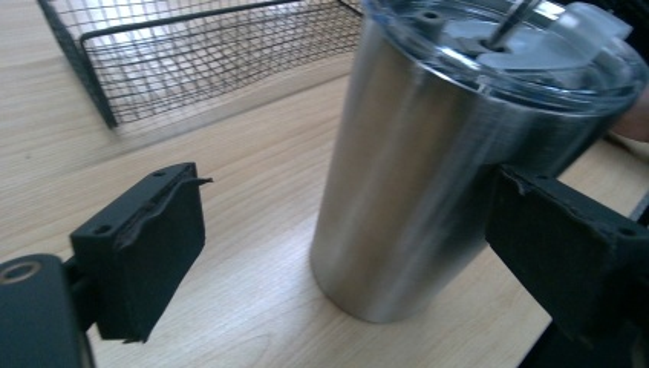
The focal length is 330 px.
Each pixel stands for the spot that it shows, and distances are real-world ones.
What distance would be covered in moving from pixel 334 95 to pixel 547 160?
0.868 feet

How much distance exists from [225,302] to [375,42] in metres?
0.17

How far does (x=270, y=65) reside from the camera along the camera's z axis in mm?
359

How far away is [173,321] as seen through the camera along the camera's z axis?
18.6 cm

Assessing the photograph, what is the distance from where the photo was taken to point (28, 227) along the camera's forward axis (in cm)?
20.9

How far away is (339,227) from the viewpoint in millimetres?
160

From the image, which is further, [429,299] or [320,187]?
[320,187]

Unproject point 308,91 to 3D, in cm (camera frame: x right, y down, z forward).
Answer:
(-1.7, -9.5, 33.9)

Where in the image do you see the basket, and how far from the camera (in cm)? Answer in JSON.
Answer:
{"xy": [190, 52], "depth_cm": 35.2}

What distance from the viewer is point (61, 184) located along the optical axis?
232 millimetres

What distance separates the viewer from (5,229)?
0.21 m

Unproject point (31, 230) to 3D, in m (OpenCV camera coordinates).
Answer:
(-0.185, 0.029, 0.208)

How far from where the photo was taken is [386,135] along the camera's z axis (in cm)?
11.2

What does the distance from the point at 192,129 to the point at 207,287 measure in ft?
0.47

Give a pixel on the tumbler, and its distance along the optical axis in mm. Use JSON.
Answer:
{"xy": [427, 154], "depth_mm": 106}

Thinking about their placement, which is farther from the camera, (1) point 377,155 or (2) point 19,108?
(2) point 19,108

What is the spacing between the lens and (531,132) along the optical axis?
93 millimetres

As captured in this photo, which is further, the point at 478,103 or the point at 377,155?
the point at 377,155

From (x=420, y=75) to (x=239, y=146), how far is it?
0.21m
